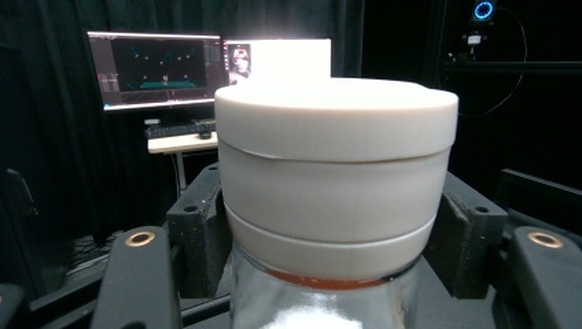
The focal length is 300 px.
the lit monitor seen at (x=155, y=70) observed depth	1.7m
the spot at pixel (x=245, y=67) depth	1.9m
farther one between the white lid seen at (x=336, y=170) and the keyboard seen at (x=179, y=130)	the keyboard
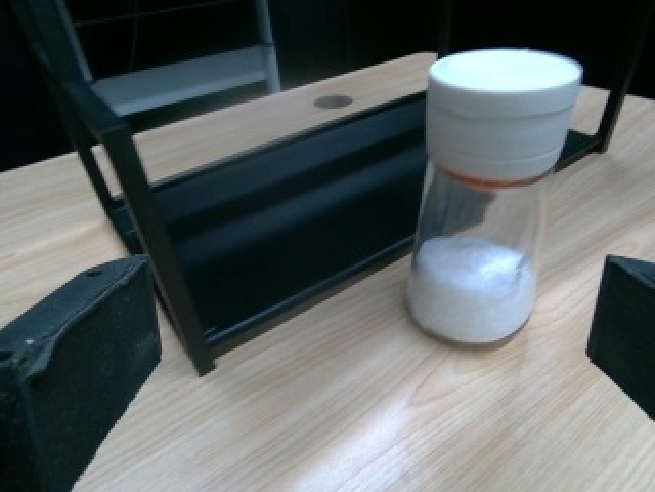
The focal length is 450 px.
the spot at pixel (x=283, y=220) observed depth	0.3m
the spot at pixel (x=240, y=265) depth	0.3m
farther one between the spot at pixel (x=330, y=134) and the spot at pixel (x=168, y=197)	the spot at pixel (x=330, y=134)
